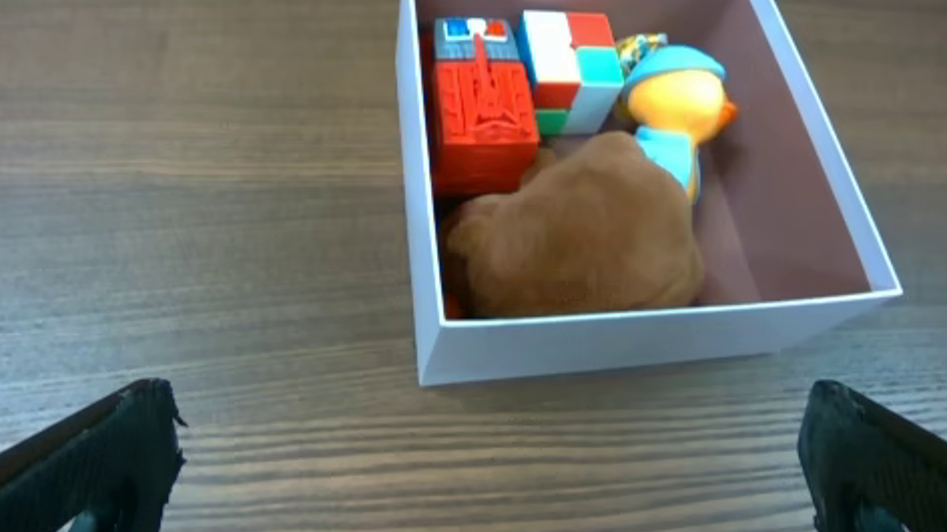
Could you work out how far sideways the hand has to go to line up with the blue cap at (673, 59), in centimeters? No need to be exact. 9 centimeters to the right.
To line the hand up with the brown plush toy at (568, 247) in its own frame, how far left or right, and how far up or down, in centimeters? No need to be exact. 3 centimeters to the right / 6 centimeters down.
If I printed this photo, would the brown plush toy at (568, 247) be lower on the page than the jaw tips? No.
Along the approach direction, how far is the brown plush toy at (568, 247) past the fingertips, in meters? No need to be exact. 0.15 meters.
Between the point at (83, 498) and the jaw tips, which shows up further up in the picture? The jaw tips.
